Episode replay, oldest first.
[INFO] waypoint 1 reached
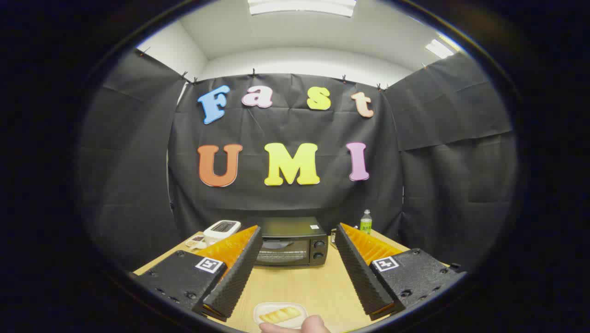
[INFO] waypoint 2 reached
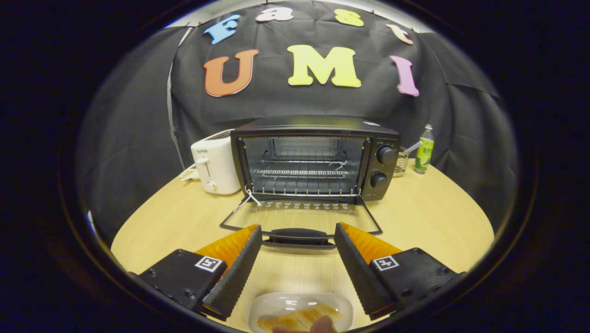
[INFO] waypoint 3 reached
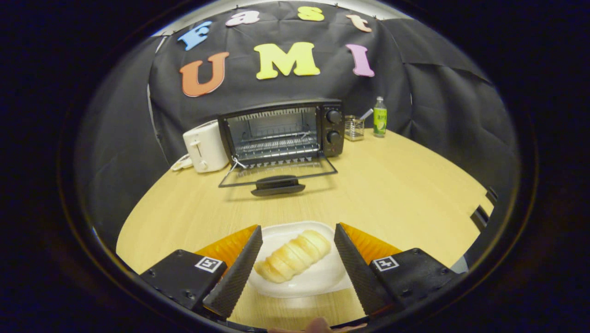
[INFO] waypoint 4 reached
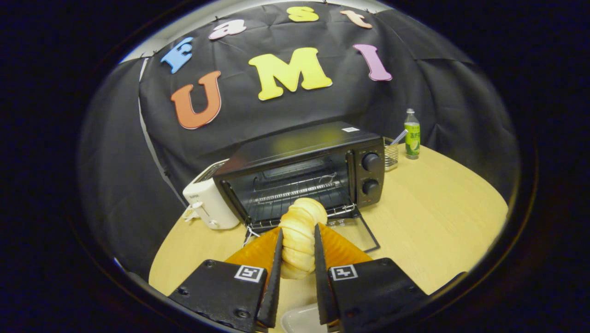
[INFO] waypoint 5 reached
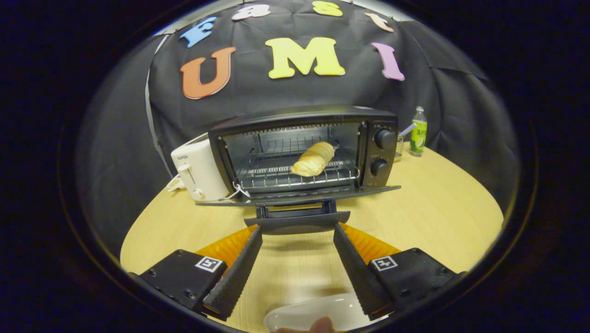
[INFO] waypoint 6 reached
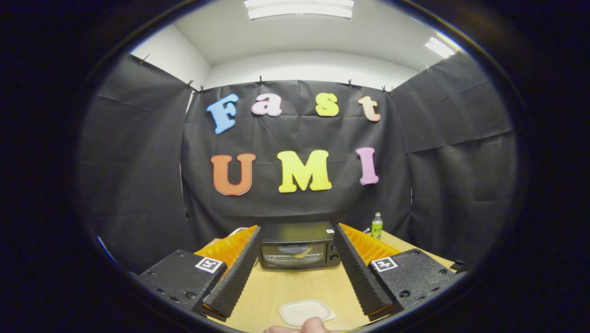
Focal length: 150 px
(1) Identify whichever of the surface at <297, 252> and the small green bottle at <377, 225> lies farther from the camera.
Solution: The small green bottle at <377, 225>.
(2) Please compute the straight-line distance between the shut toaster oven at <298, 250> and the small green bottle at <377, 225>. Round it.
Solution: 45cm.
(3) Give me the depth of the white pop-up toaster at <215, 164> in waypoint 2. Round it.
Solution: 30cm.
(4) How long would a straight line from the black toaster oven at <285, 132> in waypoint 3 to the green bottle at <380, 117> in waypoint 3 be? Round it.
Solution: 40cm.
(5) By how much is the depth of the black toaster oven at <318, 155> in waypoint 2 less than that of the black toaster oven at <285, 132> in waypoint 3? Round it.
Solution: 7cm.
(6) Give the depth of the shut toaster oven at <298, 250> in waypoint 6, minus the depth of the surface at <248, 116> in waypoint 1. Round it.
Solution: -46cm.
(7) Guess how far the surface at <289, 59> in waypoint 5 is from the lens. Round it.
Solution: 47cm.
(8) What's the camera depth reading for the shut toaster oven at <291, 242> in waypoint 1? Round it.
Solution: 44cm.
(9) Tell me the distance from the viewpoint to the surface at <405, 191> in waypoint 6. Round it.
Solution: 93cm.
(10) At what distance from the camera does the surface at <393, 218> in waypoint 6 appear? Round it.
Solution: 91cm.
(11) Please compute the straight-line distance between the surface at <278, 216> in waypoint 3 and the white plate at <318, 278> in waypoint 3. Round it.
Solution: 14cm.
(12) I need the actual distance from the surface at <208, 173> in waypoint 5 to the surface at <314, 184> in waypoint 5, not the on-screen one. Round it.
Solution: 22cm.
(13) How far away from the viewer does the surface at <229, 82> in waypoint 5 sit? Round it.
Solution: 48cm.
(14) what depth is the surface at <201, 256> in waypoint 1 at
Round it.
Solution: 6cm.
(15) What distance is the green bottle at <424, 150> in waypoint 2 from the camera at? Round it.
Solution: 37cm.
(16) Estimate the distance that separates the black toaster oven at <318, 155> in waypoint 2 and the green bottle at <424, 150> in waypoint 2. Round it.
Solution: 39cm.
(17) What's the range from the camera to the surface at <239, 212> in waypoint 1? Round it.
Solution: 78cm.
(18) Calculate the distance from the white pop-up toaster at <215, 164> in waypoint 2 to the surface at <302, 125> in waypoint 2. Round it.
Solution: 21cm.
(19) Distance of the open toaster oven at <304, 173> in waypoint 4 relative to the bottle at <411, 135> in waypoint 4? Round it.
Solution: 40cm.
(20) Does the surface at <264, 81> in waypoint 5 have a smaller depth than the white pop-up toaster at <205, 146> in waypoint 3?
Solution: No.
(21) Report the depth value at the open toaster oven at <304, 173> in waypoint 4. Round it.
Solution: 43cm.
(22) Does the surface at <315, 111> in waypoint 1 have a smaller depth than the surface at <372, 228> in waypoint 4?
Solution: No.
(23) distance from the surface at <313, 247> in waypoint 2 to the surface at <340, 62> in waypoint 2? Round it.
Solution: 79cm.
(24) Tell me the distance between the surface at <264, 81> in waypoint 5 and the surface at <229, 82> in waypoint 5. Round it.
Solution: 16cm.
